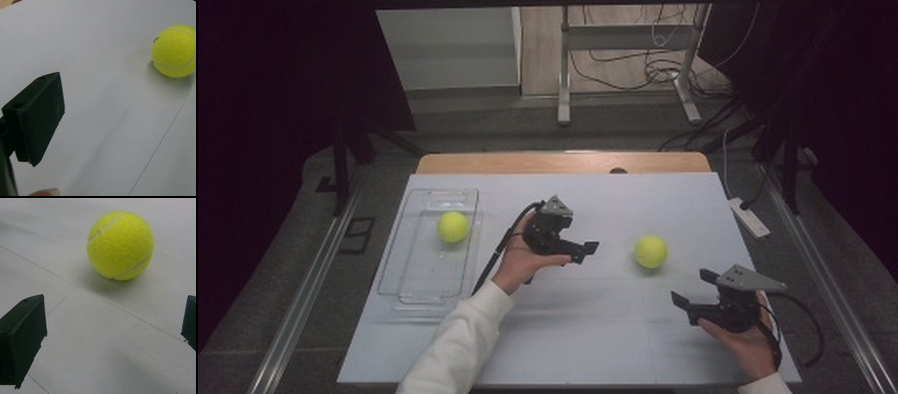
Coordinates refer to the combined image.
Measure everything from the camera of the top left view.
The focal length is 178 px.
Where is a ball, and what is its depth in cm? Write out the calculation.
Pixel: (178, 50)
Opposite edges: (178, 24), (178, 77)
Size in pixels = 77 − 24 = 53 px
Actual size ≈ 6.2 cm
Depth = focal length × actual size ÷ size in pixels = 178 × 6.2 ÷ 53 = 20.8 cm
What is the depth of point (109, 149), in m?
0.182
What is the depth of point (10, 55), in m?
0.224
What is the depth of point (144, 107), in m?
0.217
